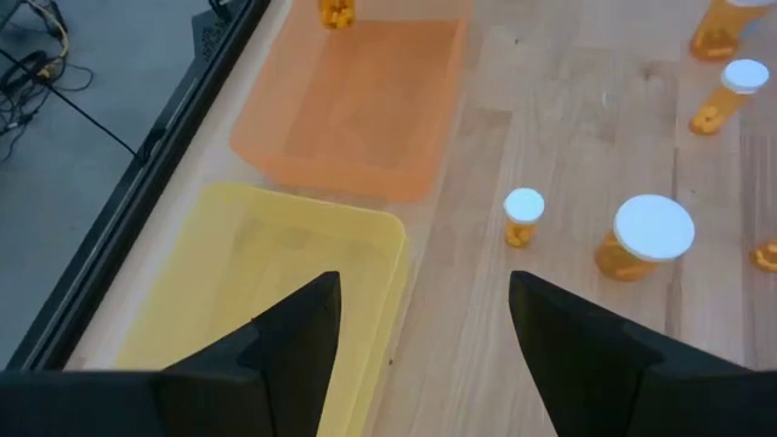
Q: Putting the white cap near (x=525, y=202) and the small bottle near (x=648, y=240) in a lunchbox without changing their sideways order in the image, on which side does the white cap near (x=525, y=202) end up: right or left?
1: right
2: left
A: 2: left
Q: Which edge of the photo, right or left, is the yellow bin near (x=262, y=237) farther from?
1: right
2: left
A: 1: right
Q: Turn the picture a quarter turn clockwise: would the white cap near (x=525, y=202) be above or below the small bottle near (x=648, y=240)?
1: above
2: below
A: 1: above
